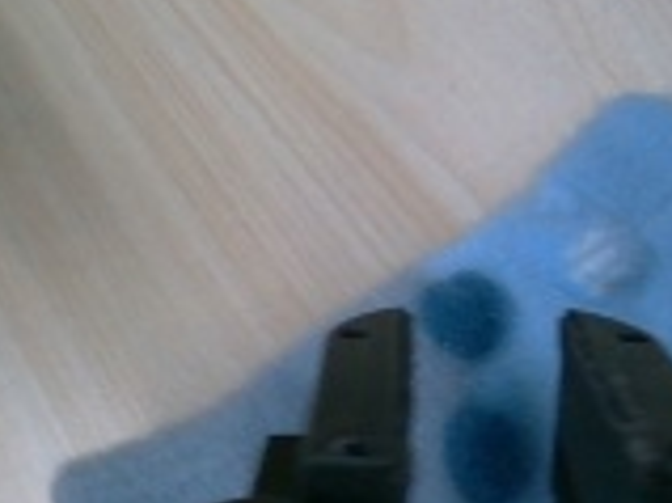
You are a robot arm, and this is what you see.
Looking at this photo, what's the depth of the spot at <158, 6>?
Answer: Around 19.1 cm
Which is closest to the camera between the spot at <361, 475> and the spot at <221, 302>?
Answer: The spot at <361, 475>
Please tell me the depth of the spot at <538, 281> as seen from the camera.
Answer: Around 12.1 cm
